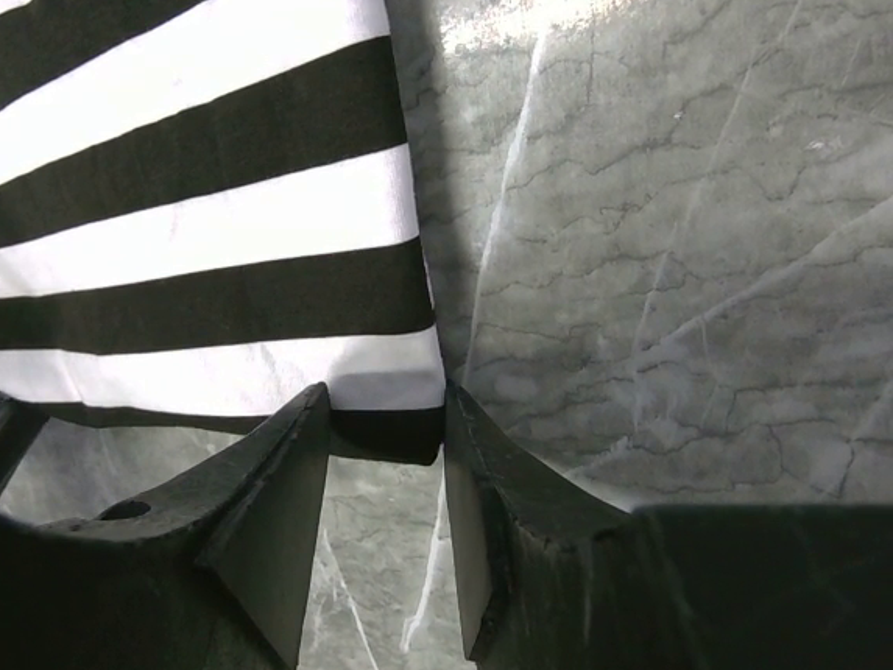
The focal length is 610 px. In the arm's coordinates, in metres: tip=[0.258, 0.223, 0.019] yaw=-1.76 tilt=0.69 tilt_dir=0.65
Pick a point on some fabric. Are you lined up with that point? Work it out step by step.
Fabric: at (153, 142)
Spot straight below the gripper: (384, 401)
Gap right in the image ≈ -0.065 m
Gap up in the image ≈ 0.057 m
Image right, in the arm's axes = (cos(yaw), sin(yaw)) = (cos(-1.76), sin(-1.76)) = (-0.188, -0.982)
Image up, in the arm's axes = (-sin(yaw), cos(yaw)) = (0.982, -0.188)
Move = gap right × image right + gap up × image up = -0.065 × (-0.188, -0.982) + 0.057 × (0.982, -0.188) = (0.068, 0.053) m
Goal = tip + move = (0.258, 0.223) + (0.068, 0.053) = (0.326, 0.276) m
Length of the move = √(0.068² + 0.053²) = 0.086 m
Lined up (within 0.02 m)? 0.086 ≥ 0.02, so no
